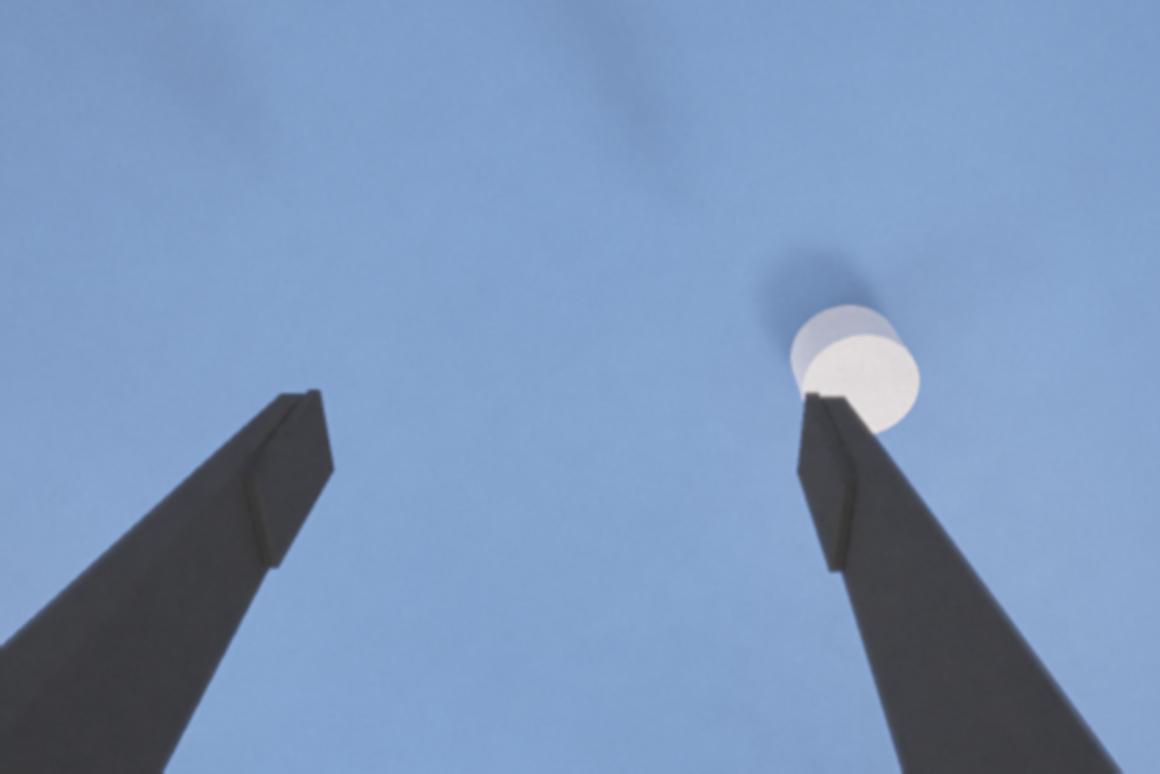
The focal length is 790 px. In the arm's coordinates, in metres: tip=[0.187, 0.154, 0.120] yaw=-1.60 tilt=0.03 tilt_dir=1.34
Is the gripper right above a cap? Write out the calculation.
Cap: at (857, 364)
Spot straight below the gripper: (584, 323)
Gap right in the image ≈ 0.052 m
Gap up in the image ≈ -0.001 m
Image right, in the arm's axes = (cos(yaw), sin(yaw)) = (cos(-1.60), sin(-1.60)) = (-0.029, -1.000)
Image up, in the arm's axes = (-sin(yaw), cos(yaw)) = (1.000, -0.029)
Move = gap right × image right + gap up × image up = 0.052 × (-0.029, -1.000) + (-0.001) × (1.000, -0.029) = (-0.003, -0.052) m
New position = tip + move = (0.187, 0.154) + (-0.003, -0.052) = (0.184, 0.102) m
Length of the move = √((-0.003)² + (-0.052)²) = 0.052 m
Lined up (within 0.02 m)? 0.052 ≥ 0.02, so no
